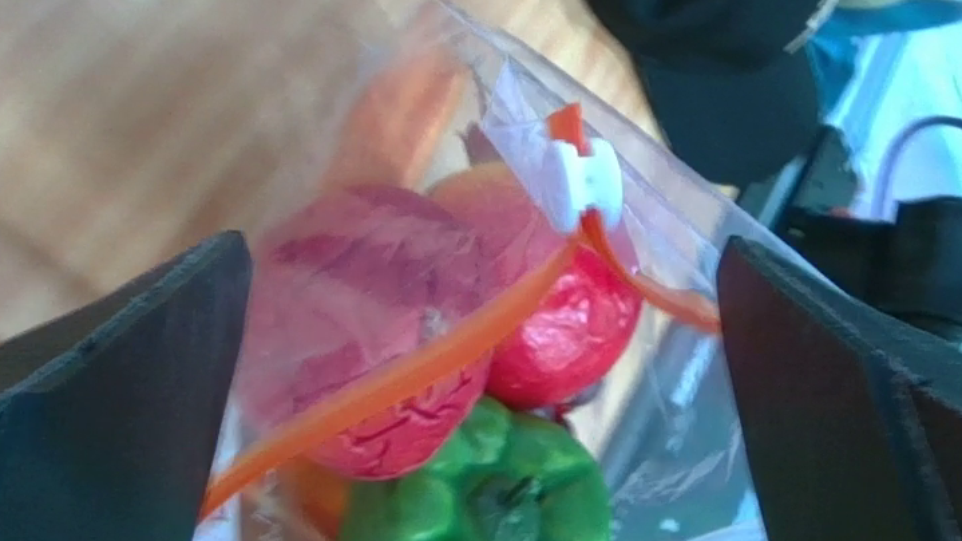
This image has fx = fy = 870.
[request] How far would the fingers have to move in a straight line to touch the green pepper? Measure in cm. Number only.
[reply] 10.3
